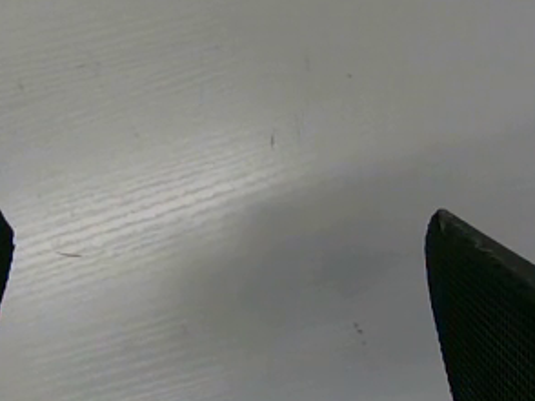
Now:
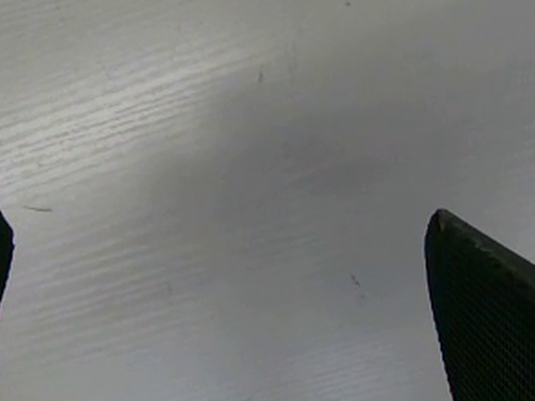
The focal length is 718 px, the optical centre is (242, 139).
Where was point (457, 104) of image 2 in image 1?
[451, 166]
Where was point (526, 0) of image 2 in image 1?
[511, 74]
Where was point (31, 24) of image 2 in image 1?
[72, 89]
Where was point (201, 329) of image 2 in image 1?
[214, 371]
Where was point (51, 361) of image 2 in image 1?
[74, 399]
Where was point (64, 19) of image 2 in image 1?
[101, 85]
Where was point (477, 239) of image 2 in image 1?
on the gripper
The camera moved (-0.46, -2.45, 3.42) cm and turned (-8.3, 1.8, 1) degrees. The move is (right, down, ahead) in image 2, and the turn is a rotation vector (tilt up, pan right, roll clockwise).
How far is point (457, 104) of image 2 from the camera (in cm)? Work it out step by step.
In image 1: (451, 166)
Lens distortion: small
Without the rotation = (451, 166) rotated by (8.3, -1.8, -1) degrees = (427, 58)
Parallax in y = 58 − 104 = -46 px
Pixels from centre = 58 − 139 = -81 px
Depth = (focal length × move down − pixels from centre × move ahead) / parallax = (718 × (-2.45) − (-81) × 3.42) / (-46) = (-1759.1 − (-277.02)) / (-46) = -1482.08 / (-46) = 32.2 cm
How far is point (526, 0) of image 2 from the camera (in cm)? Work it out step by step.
In image 1: (511, 74)
Lens distortion: small
Without the rotation = (511, 74) rotated by (8.3, -1.8, -1) degrees = (490, -36)
Parallax in x = 490 − 526 = -36 px
Pixels from centre = 490 − 242 = 248 px
Depth = (focal length × move right − pixels from centre × move ahead) / parallax = (718 × (-0.46) − 248 × 3.42) / (-36) = (-330.28 − 848.16) / (-36) = -1178.44 / (-36) = 32.7 cm
